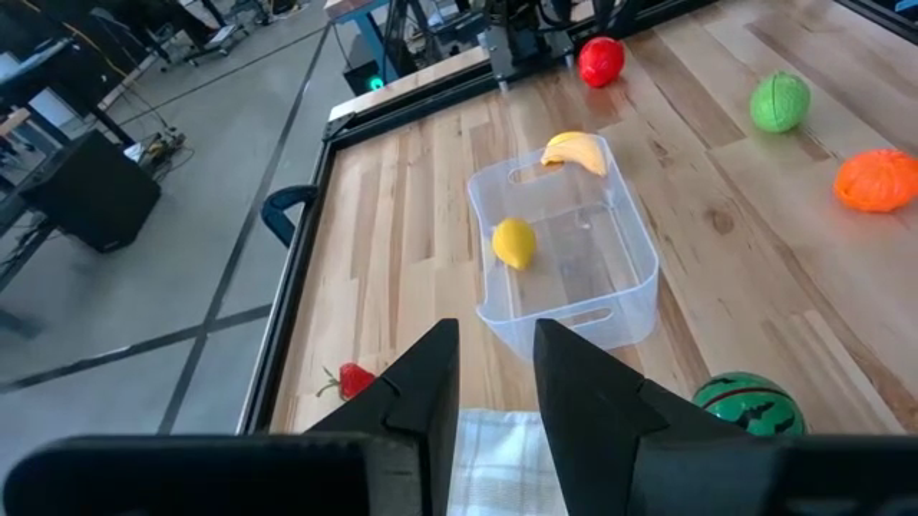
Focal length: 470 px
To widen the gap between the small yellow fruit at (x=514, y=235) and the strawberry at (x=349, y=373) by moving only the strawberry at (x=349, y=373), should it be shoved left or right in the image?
left
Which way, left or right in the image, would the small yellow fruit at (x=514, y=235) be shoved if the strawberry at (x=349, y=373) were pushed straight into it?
right
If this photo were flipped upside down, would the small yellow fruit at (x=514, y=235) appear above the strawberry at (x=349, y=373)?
no
